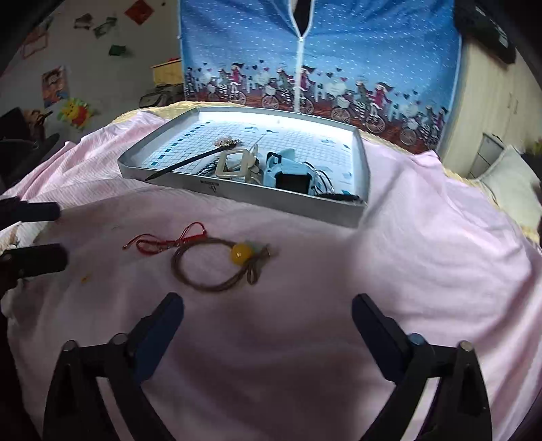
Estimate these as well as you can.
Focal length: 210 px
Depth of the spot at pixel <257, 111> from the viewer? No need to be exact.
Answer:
About 36cm
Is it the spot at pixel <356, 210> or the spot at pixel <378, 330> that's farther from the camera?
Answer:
The spot at pixel <356, 210>
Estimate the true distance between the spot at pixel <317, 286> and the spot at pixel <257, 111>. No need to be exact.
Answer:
About 36cm
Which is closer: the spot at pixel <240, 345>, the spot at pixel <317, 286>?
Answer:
The spot at pixel <240, 345>
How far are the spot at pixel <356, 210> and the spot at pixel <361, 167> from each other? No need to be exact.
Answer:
About 10cm
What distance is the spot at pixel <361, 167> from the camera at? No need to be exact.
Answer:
About 25cm
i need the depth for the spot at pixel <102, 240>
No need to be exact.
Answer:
About 15cm
